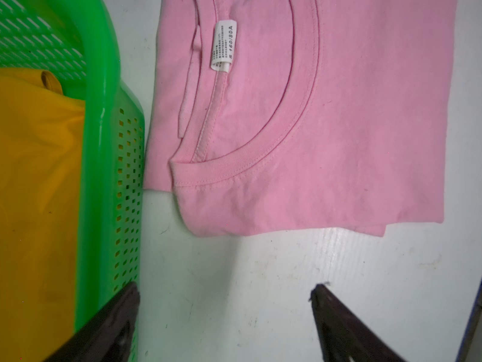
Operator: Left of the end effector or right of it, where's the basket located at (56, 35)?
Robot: In this image, the basket located at (56, 35) sits on the gripper's left.
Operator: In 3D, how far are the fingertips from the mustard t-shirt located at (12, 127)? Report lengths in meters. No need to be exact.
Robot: Distance from the claw tips to the mustard t-shirt located at (12, 127) is estimated at 0.21 meters.
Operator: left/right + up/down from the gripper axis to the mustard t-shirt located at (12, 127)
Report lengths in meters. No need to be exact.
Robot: In the gripper's frame, pointing the fingers straight at the mustard t-shirt located at (12, 127) calls for a shift of 0.18 meters left and 0.05 meters up.
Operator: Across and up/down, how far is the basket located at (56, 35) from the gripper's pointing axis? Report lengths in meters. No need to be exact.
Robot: In the gripper frame, pointing the fingers straight at the basket located at (56, 35) calls for a shift of 0.11 meters left and 0.11 meters up.
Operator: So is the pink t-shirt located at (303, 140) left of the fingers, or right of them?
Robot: From the hand's current position, the pink t-shirt located at (303, 140) is to the right.
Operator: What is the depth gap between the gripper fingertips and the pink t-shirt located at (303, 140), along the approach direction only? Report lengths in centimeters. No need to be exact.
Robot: Looking down the gripper's axis, the fingertips are behind the pink t-shirt located at (303, 140) by 9 centimeters.
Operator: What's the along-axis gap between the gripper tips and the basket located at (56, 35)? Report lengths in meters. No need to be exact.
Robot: Along where the gripper points, the separation between its tips and the basket located at (56, 35) is 0.10 meters.
